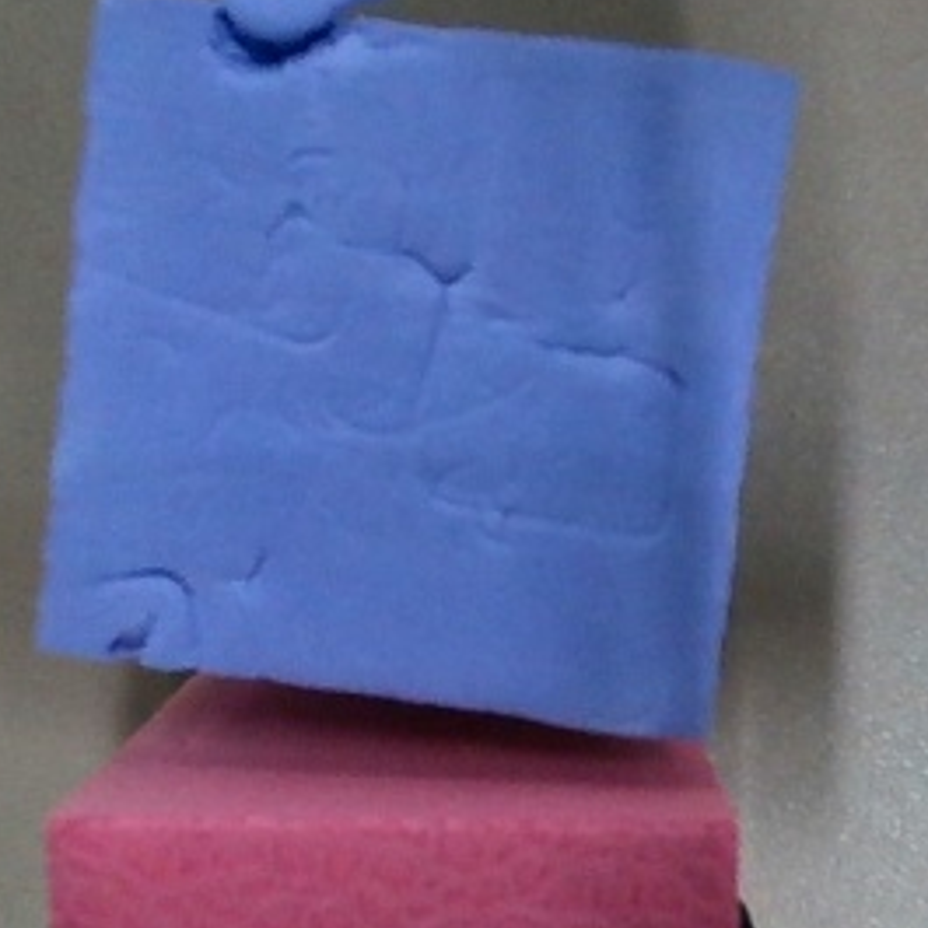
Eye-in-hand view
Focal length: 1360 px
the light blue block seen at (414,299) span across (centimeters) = 6.0
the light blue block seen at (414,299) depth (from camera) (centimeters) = 11.7
